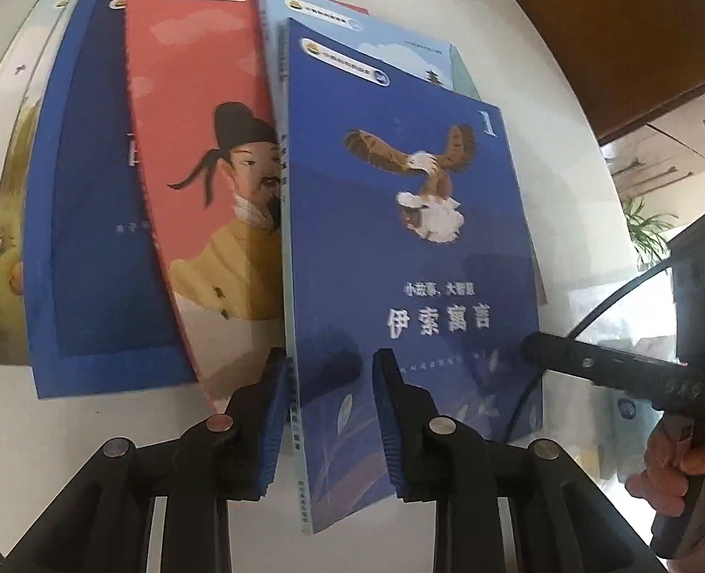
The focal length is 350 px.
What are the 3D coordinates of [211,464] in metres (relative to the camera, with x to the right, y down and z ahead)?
(-0.029, 0.039, 0.063)

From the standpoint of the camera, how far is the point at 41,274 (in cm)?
9.1

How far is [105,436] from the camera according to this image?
11.9 cm

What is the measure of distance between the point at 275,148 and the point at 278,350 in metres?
0.081

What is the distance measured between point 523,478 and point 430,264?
10.7 centimetres

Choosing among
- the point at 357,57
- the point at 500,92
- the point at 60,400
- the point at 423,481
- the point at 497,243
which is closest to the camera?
the point at 423,481

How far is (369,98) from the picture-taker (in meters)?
0.152

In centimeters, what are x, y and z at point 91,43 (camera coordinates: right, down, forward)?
(-12.5, -11.7, 10.1)

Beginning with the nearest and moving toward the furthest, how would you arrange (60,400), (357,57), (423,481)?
(423,481)
(60,400)
(357,57)

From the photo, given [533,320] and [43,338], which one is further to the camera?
[533,320]

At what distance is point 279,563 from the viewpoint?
13.6 cm

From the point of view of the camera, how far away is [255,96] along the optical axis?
130mm

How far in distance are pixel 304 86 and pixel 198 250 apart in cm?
8.5

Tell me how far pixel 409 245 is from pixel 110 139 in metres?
0.136

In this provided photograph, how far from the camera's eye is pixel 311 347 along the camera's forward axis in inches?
4.84

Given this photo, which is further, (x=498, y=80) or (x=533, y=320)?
(x=498, y=80)

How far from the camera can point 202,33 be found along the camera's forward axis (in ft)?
0.384

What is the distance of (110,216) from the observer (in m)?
0.104

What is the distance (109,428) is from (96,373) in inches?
1.81

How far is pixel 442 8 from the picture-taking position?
24.1 cm

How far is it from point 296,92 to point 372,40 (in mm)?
90

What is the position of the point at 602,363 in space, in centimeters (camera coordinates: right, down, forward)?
(12.3, 3.9, 13.6)

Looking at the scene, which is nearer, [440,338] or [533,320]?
[440,338]
